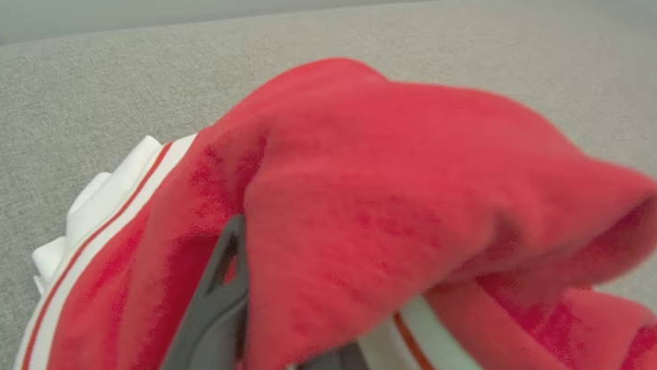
<question>Hey, which is nearer the camera, the spot at pixel (87, 16) or the spot at pixel (650, 155)?
A. the spot at pixel (650, 155) B. the spot at pixel (87, 16)</question>
<answer>A</answer>
<question>Any idea how far the spot at pixel (423, 73) is from the spot at pixel (178, 102)?
A. 355 mm B. 202 mm</question>
<answer>B</answer>
<question>the camera and the spot at pixel (60, 170) less than 90 mm apart?
A. No B. Yes</question>
<answer>A</answer>
<question>Calculate the distance from the spot at pixel (37, 249) to the spot at pixel (46, 45).
A. 347 mm B. 577 mm C. 209 mm</question>
<answer>C</answer>
<question>If I drew a straight line from the spot at pixel (87, 16) to the spot at pixel (60, 170), how long would it be?
A. 242 mm B. 61 mm C. 484 mm D. 121 mm</question>
<answer>C</answer>
<question>Check which of the spot at pixel (178, 102) and the spot at pixel (423, 73) is farther from the camera.
A. the spot at pixel (178, 102) B. the spot at pixel (423, 73)</question>
<answer>B</answer>
